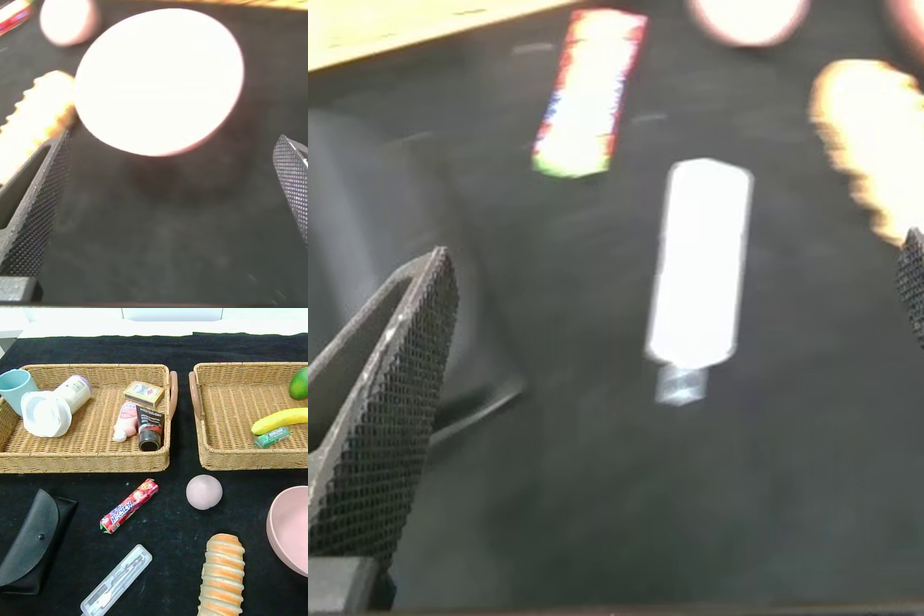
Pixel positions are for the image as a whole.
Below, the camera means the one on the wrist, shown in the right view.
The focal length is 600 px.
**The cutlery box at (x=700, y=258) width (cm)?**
5.1cm.

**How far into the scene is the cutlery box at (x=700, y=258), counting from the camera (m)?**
0.334m.

